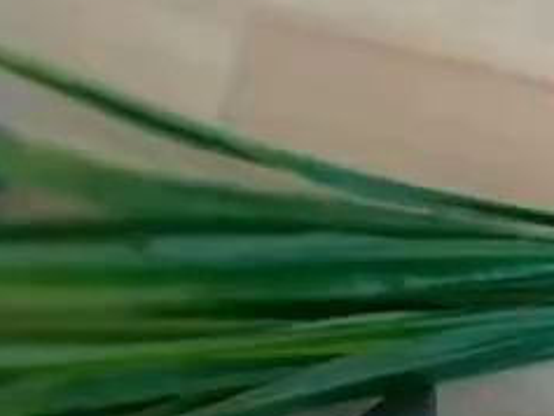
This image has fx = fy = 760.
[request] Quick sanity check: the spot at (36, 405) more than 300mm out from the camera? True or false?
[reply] false
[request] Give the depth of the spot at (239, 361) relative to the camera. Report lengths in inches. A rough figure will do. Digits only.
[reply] 5
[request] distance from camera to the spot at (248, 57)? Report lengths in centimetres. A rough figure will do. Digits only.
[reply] 13
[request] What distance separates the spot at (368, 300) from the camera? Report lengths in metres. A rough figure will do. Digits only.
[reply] 0.12
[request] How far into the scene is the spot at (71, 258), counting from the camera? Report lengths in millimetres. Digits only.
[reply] 125
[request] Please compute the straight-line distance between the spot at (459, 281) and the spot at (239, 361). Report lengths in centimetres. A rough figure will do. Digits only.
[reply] 4
